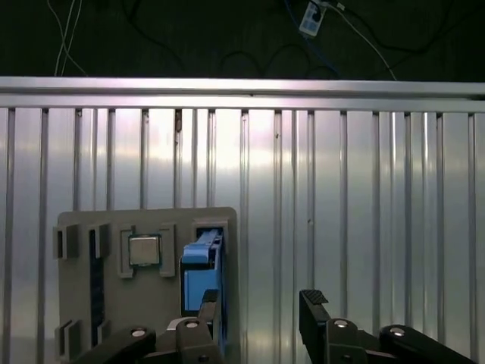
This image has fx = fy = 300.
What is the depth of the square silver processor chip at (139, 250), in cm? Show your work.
Actual size ≈ 3.3 cm
Opposite edges: (129, 250), (159, 250)
Size in the image = 159 - 129 = 30 px
Depth = focal length × actual size / size in the image = 300 × 3.3 / 30 = 33.0 cm
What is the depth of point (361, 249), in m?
0.360
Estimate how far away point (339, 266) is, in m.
0.359
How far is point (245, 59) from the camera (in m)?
1.212
